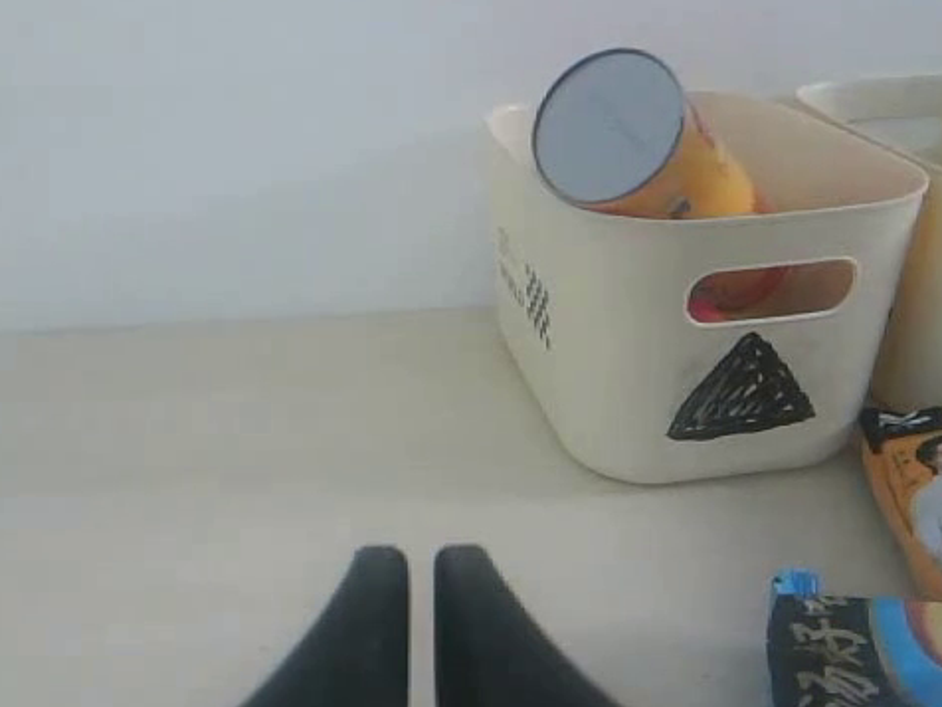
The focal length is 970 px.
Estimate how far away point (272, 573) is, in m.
0.431
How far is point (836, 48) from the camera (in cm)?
59.7
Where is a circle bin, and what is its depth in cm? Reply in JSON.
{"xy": [656, 395], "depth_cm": 44.7}
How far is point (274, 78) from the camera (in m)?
0.580
